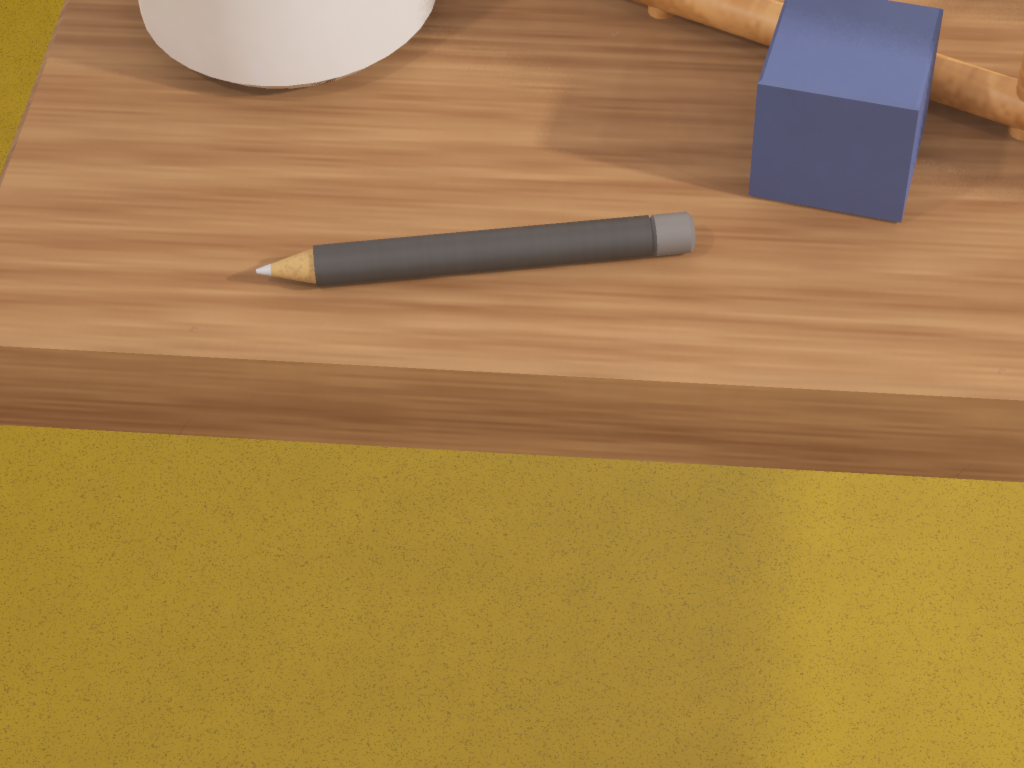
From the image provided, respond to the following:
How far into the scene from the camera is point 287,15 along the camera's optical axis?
18.19 inches

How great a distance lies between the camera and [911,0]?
1.642ft

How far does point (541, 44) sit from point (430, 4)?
2.8cm

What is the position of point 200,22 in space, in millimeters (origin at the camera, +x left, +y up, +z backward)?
(70, 81, -468)

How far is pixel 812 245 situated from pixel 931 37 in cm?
5.0

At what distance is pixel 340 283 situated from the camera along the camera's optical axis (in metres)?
0.44

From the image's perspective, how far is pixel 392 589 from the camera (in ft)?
4.63

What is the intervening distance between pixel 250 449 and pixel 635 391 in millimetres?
1087

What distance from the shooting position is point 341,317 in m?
0.44

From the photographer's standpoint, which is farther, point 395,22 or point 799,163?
point 395,22

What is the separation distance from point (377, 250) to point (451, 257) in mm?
16

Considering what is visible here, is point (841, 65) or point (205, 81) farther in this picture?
point (205, 81)

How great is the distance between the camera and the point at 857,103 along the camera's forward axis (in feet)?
1.41

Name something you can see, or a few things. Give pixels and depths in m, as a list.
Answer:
- block [844, 104]: 0.430 m

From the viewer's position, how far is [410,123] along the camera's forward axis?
476mm

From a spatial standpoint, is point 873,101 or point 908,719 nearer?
point 873,101

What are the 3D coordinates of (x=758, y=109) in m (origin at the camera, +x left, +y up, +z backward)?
(-0.052, 0.057, -0.438)

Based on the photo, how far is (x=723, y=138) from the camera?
47.0 centimetres
